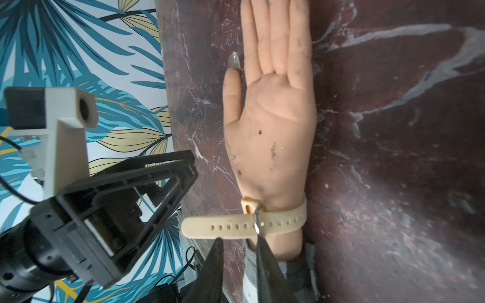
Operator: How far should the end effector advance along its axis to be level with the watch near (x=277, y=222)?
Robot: The watch near (x=277, y=222) is 2.1 cm ahead.
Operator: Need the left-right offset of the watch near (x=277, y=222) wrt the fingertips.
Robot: Roughly 2.6 cm to the right for the watch near (x=277, y=222).
